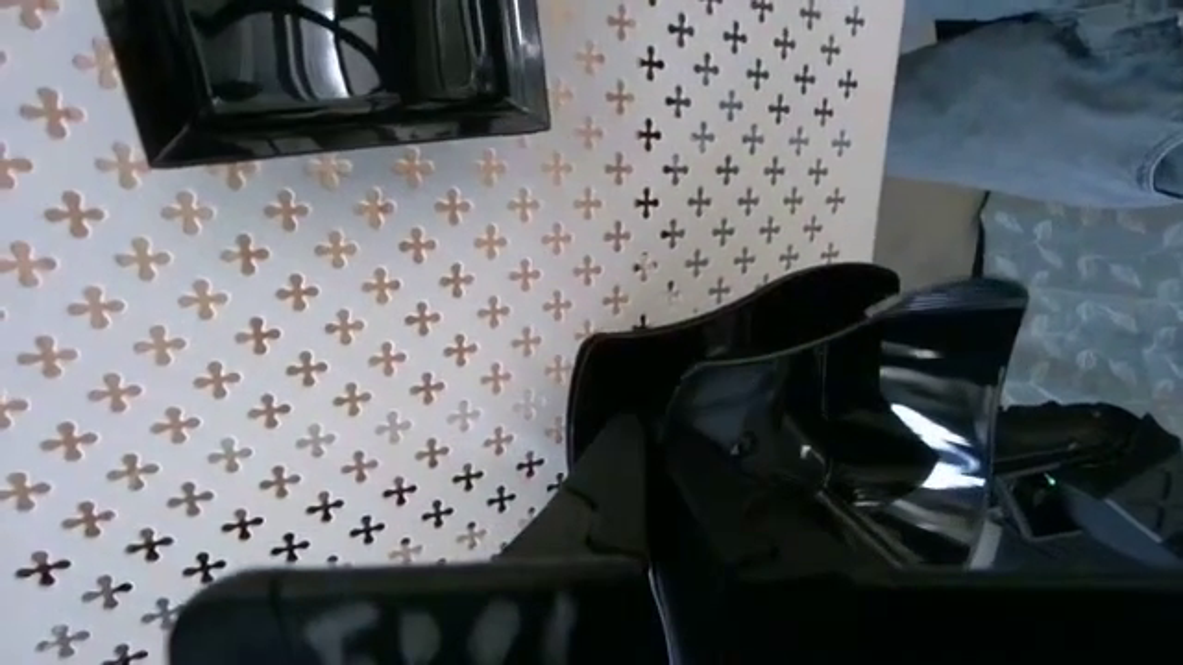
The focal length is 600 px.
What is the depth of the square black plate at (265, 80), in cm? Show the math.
Physical span: about 6.4 cm
Edges: (126, 84), (544, 84)
Span in the image = 544 - 126 = 418 px
Depth = focal length * physical span / span in the image = 600 * 6.4 / 418 = 9.2 cm
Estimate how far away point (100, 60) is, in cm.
9.6
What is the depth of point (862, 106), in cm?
17.0
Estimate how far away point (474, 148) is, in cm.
12.6
